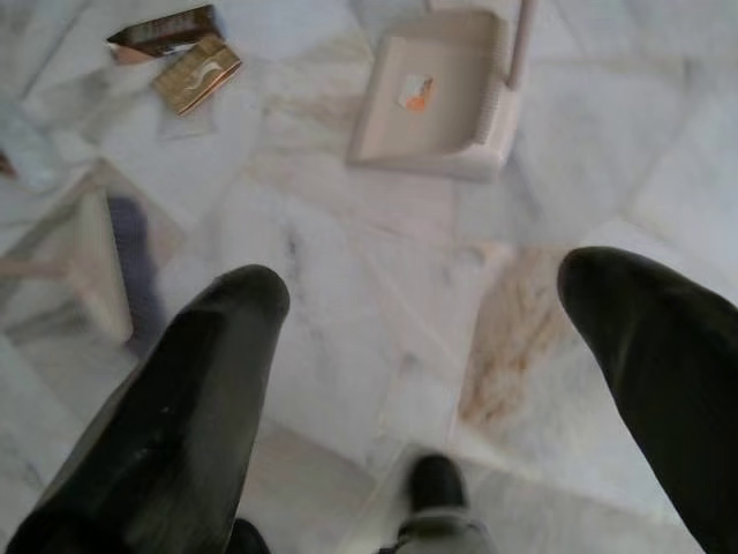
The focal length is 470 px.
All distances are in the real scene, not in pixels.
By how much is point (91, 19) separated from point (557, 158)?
90.6cm

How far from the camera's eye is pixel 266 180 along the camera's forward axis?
2.545 ft

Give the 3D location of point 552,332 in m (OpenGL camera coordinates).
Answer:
(0.253, -0.086, -0.643)

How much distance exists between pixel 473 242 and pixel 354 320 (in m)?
0.21

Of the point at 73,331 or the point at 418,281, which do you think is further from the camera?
the point at 73,331

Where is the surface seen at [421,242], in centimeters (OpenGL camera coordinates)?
(7.8, 4.1, -70.1)

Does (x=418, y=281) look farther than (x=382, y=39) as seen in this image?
No

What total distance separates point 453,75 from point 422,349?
1.481 ft

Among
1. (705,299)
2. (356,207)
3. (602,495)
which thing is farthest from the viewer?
(356,207)

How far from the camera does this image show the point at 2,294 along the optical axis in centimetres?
83.6

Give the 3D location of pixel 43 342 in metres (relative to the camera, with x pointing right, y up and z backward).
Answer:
(-0.575, -0.127, -0.819)

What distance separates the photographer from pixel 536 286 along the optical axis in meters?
0.66

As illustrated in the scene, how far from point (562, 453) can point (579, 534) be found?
96 millimetres

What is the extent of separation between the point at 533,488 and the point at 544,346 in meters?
0.18

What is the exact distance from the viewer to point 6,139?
0.87 m

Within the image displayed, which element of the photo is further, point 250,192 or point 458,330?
point 250,192

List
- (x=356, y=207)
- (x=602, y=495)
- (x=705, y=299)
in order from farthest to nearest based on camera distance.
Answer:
(x=356, y=207) → (x=602, y=495) → (x=705, y=299)

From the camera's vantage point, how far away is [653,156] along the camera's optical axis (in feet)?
2.27

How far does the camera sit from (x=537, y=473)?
1.970 feet

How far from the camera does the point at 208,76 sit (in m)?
0.81

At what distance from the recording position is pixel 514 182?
0.71 meters

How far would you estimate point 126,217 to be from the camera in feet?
2.68

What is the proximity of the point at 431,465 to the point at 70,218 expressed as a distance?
742mm
